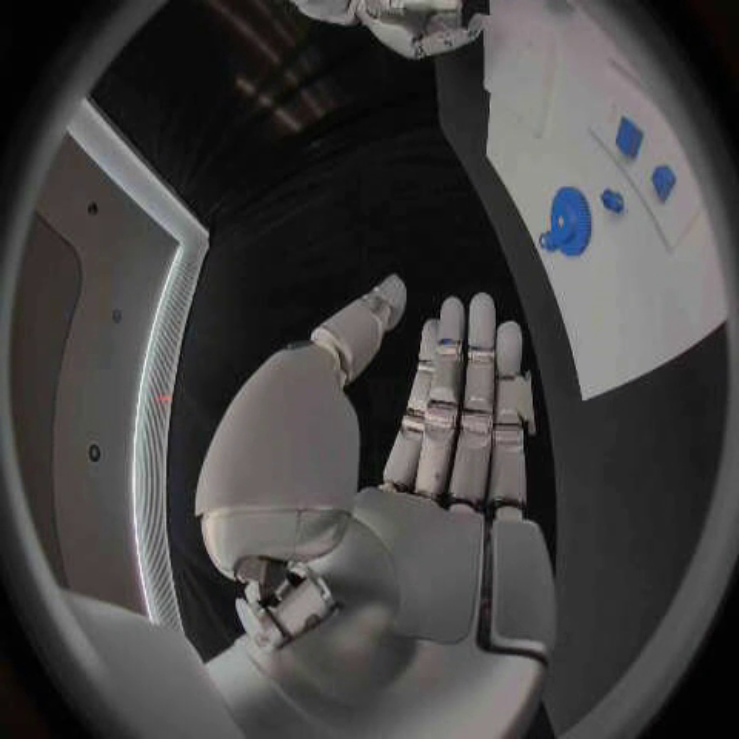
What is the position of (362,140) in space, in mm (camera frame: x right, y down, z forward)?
(-53, -975, 865)

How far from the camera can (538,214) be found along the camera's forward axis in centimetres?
19.9

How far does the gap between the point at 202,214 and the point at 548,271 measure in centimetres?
204.7

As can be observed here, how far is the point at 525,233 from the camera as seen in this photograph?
0.834 feet

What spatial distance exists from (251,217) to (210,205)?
494mm

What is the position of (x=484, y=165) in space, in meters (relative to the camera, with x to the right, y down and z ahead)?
(0.230, -0.338, 0.319)

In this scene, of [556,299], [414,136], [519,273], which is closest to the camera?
[556,299]

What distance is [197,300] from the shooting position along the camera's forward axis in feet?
3.740

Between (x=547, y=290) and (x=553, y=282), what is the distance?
3.0 cm

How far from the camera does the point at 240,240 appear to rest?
1060 millimetres

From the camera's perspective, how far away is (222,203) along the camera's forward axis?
1.113 meters

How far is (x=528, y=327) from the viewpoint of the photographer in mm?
316

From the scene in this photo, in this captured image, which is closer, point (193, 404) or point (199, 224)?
point (193, 404)

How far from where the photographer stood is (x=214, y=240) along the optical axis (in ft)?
4.177

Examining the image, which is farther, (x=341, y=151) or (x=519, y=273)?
(x=341, y=151)

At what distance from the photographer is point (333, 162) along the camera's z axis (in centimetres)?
89.7

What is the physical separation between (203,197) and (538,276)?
6.295ft

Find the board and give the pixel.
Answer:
(616, 307)
